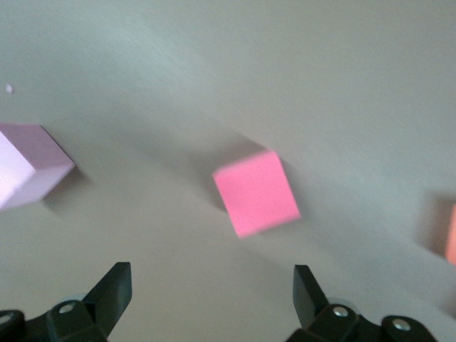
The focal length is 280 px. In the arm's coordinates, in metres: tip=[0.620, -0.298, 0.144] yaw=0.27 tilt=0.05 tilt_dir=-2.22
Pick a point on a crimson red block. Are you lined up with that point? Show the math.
Crimson red block: pixel (256, 192)
Spot straight below the gripper: (226, 213)
Offset right in the image ≈ 0.031 m
Offset up in the image ≈ 0.034 m
Image right, in the arm's axes = (cos(yaw), sin(yaw)) = (cos(0.27), sin(0.27)) = (0.964, 0.267)
Image up, in the arm's axes = (-sin(yaw), cos(yaw)) = (-0.267, 0.964)
Move = offset right × image right + offset up × image up = 0.031 × (0.964, 0.267) + 0.034 × (-0.267, 0.964) = (0.021, 0.041) m
Goal = tip + move = (0.620, -0.298) + (0.021, 0.041) = (0.641, -0.257) m
Length of the move = √(0.021² + 0.041²) = 0.046 m
Lined up (within 0.02 m)? 0.046 ≥ 0.02, so no
